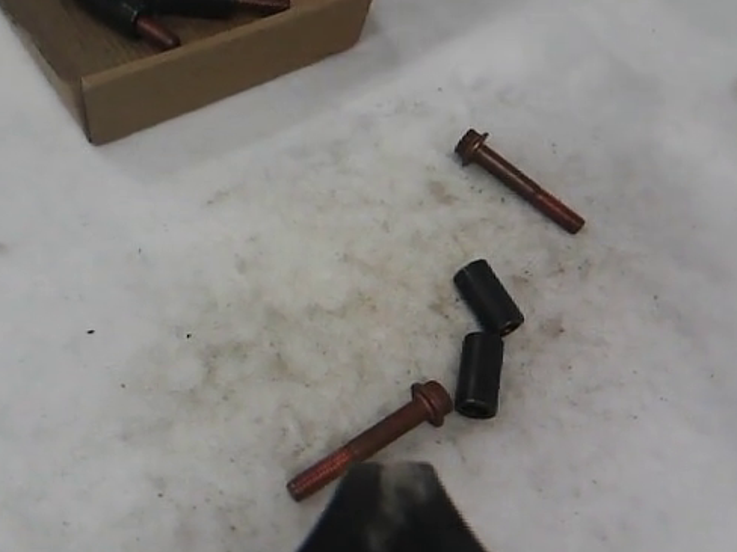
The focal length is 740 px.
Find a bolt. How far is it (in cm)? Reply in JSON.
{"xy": [369, 441], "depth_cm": 29.5}
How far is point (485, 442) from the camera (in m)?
0.31
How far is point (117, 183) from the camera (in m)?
0.33
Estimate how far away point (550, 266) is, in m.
0.36
